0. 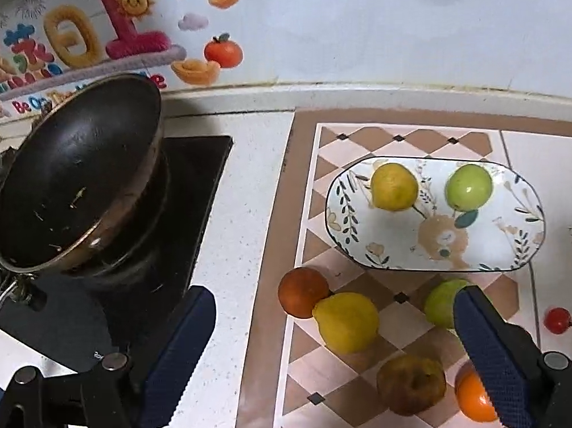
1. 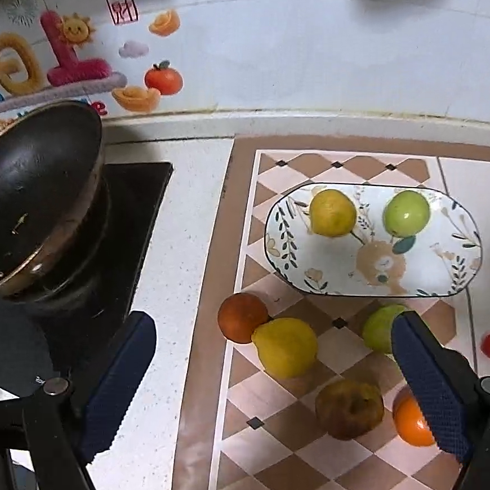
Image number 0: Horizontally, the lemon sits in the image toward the right.
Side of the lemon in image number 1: right.
